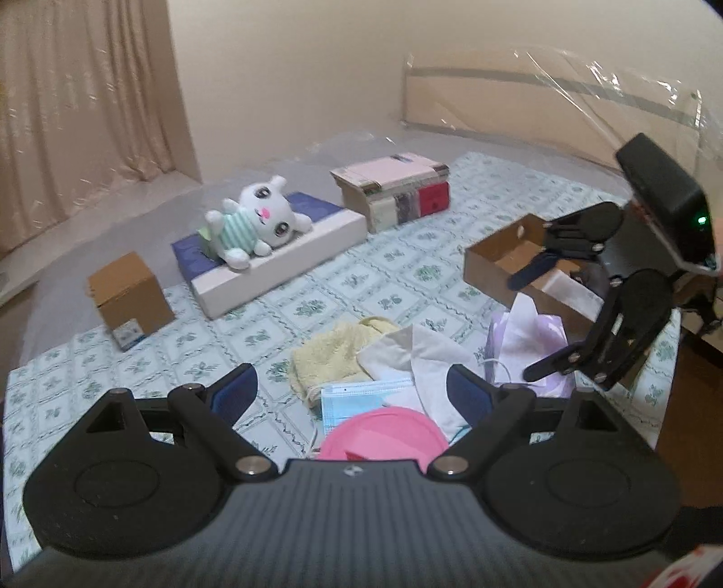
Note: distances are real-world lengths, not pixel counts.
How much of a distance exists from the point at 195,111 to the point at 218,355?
107.8 cm

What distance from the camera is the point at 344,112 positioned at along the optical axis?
59.66 inches

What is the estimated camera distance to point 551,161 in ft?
3.506

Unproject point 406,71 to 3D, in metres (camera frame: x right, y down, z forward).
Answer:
(0.306, -1.216, 1.610)

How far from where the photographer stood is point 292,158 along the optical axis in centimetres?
134.1

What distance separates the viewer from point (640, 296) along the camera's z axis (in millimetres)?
163

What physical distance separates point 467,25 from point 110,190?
82.98 inches

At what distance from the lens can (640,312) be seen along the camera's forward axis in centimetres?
15.8

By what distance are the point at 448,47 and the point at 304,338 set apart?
168.6cm

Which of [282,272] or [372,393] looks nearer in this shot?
[372,393]

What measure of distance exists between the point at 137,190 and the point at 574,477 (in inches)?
77.32

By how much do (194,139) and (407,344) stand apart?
1214 millimetres

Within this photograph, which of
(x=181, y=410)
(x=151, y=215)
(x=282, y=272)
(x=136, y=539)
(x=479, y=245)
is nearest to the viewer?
(x=136, y=539)

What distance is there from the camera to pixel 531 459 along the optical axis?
0.056 metres

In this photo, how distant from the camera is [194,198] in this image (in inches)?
43.64

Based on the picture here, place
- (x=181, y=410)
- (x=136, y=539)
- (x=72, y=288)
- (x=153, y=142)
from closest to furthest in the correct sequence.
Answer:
(x=136, y=539) < (x=181, y=410) < (x=72, y=288) < (x=153, y=142)

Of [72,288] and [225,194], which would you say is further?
[225,194]

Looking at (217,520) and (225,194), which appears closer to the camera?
(217,520)

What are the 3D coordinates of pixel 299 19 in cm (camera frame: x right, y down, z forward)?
(-23.5, -119.0, 114.3)

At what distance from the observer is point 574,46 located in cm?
90.1

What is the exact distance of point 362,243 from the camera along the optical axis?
675mm

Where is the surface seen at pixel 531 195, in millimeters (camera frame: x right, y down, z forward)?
(503, -257, 827)

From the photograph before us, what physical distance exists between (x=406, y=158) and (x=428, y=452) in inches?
29.60
